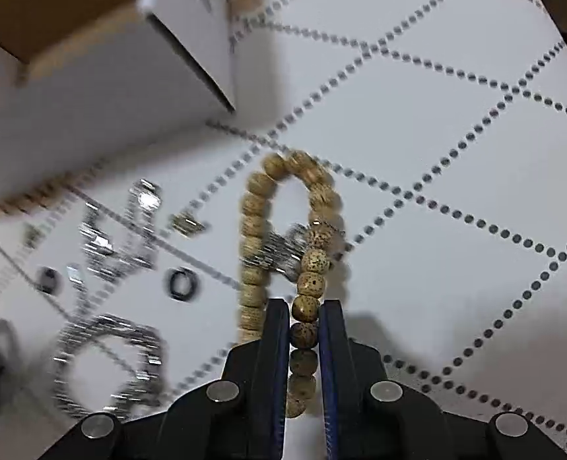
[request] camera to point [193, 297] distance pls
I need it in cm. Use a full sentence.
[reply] The distance between the lens and point [193, 297] is 16.2 cm.
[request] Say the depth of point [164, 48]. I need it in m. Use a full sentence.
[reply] In this image, the depth of point [164, 48] is roughly 0.126 m.
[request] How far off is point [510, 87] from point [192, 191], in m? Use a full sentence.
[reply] The straight-line distance between point [192, 191] and point [510, 87] is 0.141 m.
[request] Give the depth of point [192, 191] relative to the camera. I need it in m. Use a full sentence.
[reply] Looking through the camera, point [192, 191] is about 0.173 m away.
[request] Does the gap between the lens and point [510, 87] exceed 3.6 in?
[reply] yes
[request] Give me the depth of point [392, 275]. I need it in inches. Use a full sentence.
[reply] Point [392, 275] is at a depth of 5.5 in.
